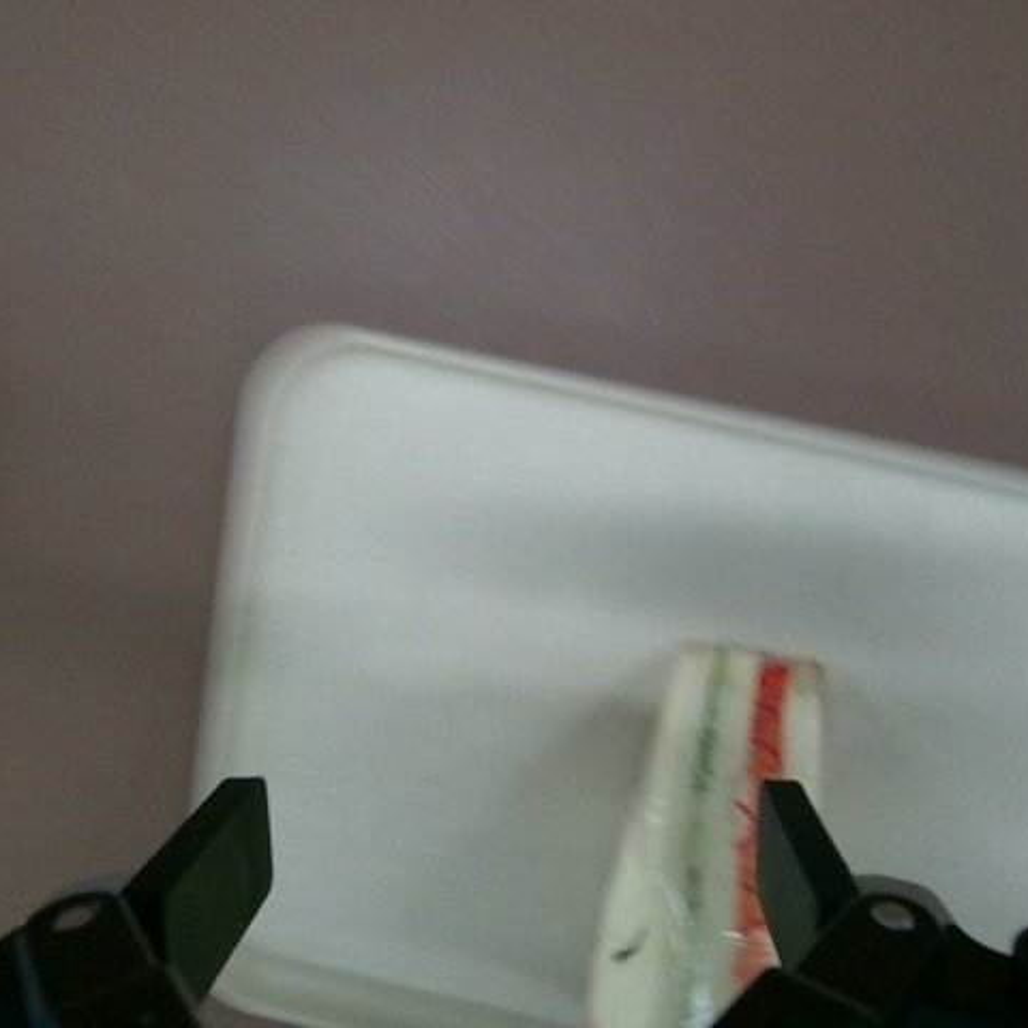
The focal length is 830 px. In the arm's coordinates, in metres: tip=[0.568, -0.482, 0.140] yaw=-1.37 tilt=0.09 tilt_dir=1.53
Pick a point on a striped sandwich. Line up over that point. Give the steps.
Striped sandwich: pixel (714, 859)
Going straight down, the gripper lands at: (577, 616)
Error right in the picture ≈ 0.047 m
Error up in the picture ≈ -0.078 m
Picture right, in the arm's axes = (cos(yaw), sin(yaw)) = (cos(-1.37), sin(-1.37)) = (0.199, -0.980)
Picture up, in the arm's axes = (-sin(yaw), cos(yaw)) = (0.980, 0.199)
Move = error right × picture right + error up × picture up = 0.047 × (0.199, -0.980) + (-0.078) × (0.980, 0.199) = (-0.067, -0.062) m
New position = tip + move = (0.568, -0.482) + (-0.067, -0.062) = (0.501, -0.544) m
Distance to move = √((-0.067)² + (-0.062)²) = 0.091 m
Lined up to begin with (within 0.02 m)? 0.091 ≥ 0.02, so no
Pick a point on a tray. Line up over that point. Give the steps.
Tray: pixel (429, 643)
Going straight down, the gripper lands at: (577, 616)
Error right in the picture ≈ -0.054 m
Error up in the picture ≈ -0.010 m
Picture right, in the arm's axes = (cos(yaw), sin(yaw)) = (cos(-1.37), sin(-1.37)) = (0.199, -0.980)
Picture up, in the arm's axes = (-sin(yaw), cos(yaw)) = (0.980, 0.199)
Move = error right × picture right + error up × picture up = -0.054 × (0.199, -0.980) + (-0.010) × (0.980, 0.199) = (-0.021, 0.051) m
New position = tip + move = (0.568, -0.482) + (-0.021, 0.051) = (0.547, -0.431) m
Distance to move = √((-0.021)² + 0.051²) = 0.055 m
Lined up to begin with (within 0.02 m)? 0.055 ≥ 0.02, so no
